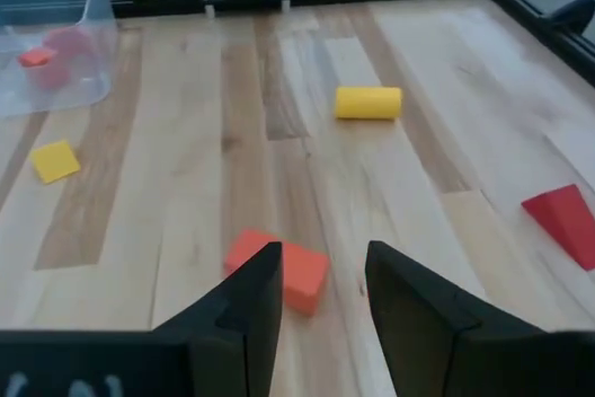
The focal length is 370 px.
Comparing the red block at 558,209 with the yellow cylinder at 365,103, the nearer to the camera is the red block.
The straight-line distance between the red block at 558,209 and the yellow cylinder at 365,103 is 17.8cm.
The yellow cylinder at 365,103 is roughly 2.9cm across.
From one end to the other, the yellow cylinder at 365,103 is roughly 6.1cm.
